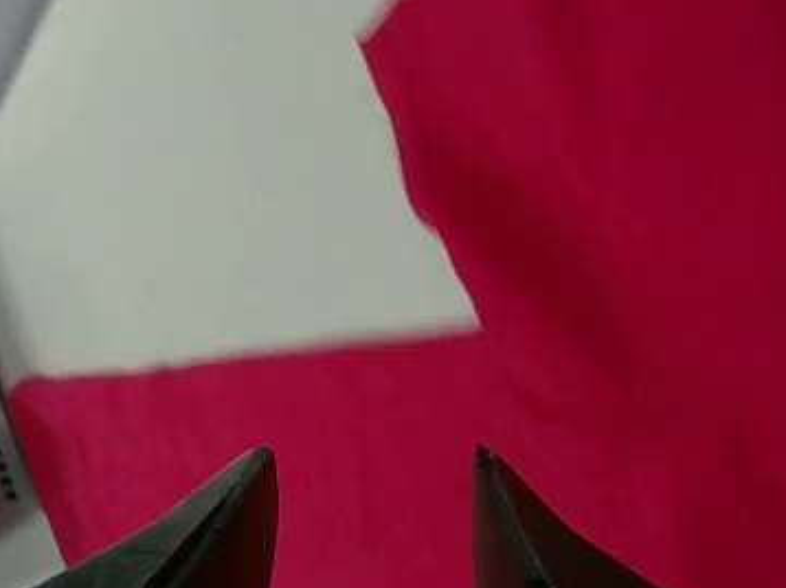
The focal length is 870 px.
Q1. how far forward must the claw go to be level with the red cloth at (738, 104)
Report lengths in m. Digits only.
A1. 0.079

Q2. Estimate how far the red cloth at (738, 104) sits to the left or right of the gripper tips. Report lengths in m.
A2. 0.077 to the right

